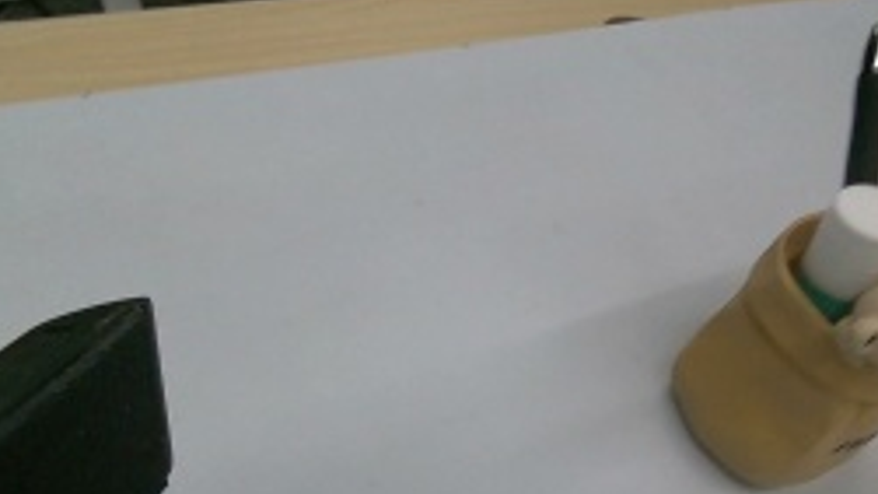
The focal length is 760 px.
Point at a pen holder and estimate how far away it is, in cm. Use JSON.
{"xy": [785, 404], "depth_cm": 25.3}
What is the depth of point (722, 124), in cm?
42.9
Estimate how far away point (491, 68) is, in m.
0.421
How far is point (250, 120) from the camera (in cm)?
35.8
